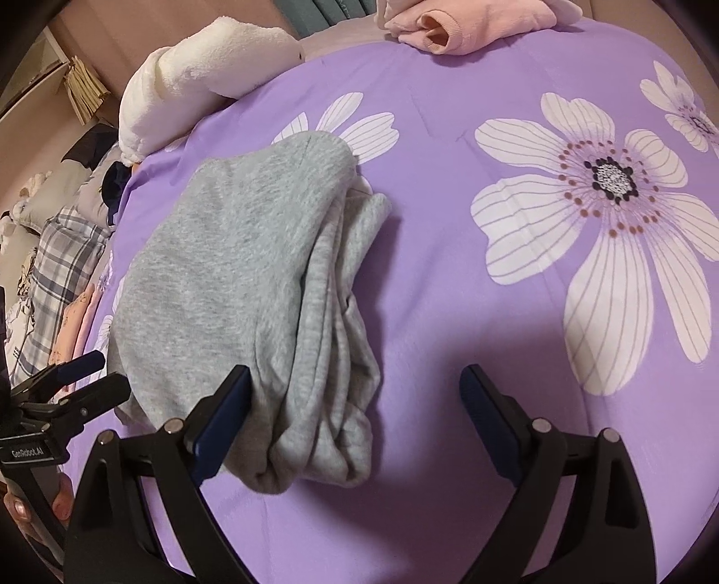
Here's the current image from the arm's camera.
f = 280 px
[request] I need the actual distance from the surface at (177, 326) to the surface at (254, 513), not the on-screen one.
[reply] Best guess: 11.9 cm.
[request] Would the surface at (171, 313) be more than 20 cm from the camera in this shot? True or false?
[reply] False
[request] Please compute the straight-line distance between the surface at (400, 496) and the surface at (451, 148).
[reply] About 22.9 cm, straight-line.
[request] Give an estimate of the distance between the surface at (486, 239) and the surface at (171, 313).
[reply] About 19.3 cm, straight-line.
